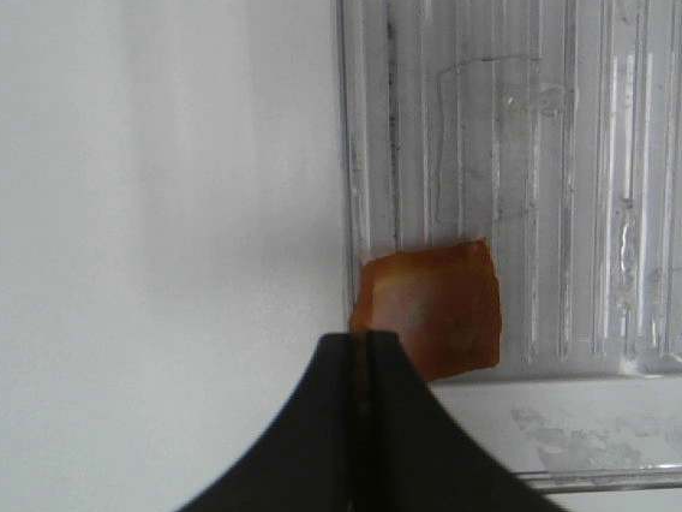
### what is distance of the spot at (574,125) to the camera
A rough figure will do. Write numbers in words.
Eighteen centimetres.

### what is distance of the spot at (335,298) to the camera
A rough figure will do. Write numbers in words.
Twenty centimetres.

### what is distance of the spot at (187,13) to the camera
A rough figure will do. Write numbers in words.
Eighteen centimetres.

### what is distance of the spot at (277,152) to the camera
A rough figure will do. Write numbers in words.
Nineteen centimetres.

